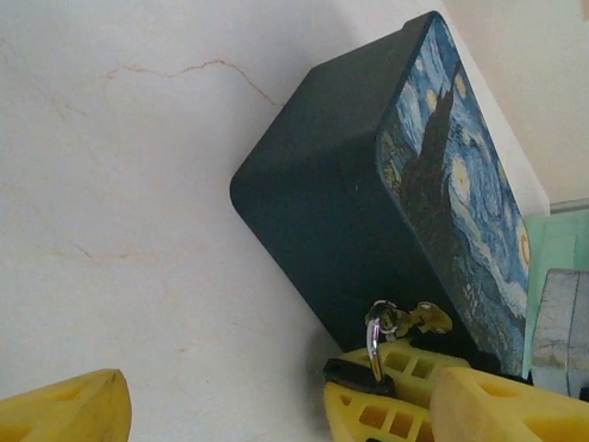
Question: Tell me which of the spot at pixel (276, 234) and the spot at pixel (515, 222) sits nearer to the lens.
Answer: Between the spot at pixel (276, 234) and the spot at pixel (515, 222), the lens is nearest to the spot at pixel (276, 234).

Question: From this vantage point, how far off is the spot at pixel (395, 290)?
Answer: From the viewpoint of this photo, the spot at pixel (395, 290) is 7.9 in away.

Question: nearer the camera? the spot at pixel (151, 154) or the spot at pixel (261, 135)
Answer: Looking at the spot at pixel (151, 154) and the spot at pixel (261, 135), the camera sits closer to the spot at pixel (151, 154).

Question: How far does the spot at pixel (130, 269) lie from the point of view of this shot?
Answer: From where the picture was taken, the spot at pixel (130, 269) is about 6.3 in away.

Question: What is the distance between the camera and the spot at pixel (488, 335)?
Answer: Relative to the camera, the spot at pixel (488, 335) sits at a depth of 8.6 in.

